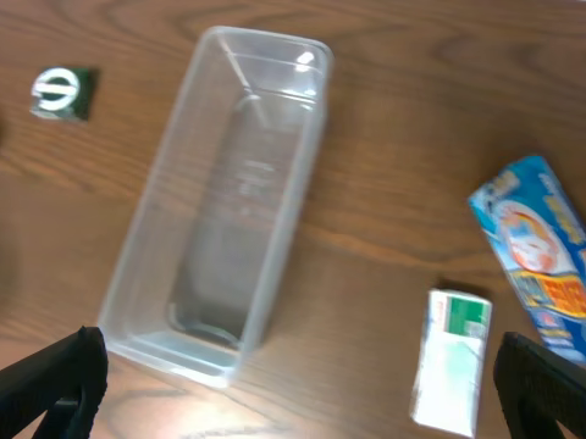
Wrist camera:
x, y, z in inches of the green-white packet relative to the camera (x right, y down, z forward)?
5.1, 6.5, 13.8

